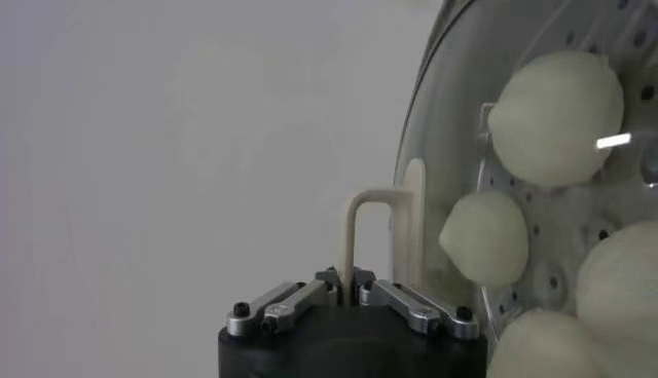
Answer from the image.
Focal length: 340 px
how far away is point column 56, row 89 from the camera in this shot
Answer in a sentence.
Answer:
It's about 46.1 centimetres away.
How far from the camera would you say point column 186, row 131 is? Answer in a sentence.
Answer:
Its depth is about 47.0 centimetres.
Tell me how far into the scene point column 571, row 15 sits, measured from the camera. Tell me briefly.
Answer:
Somewhere near 19.7 centimetres.
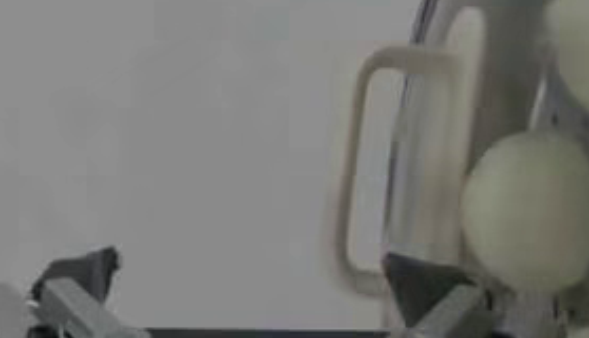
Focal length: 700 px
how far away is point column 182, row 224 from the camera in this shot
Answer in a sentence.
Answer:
It's about 53.2 centimetres away.
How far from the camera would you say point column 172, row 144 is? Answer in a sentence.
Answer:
Its depth is about 53.3 centimetres.
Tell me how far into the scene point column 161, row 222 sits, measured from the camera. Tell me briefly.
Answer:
Somewhere near 53.0 centimetres.
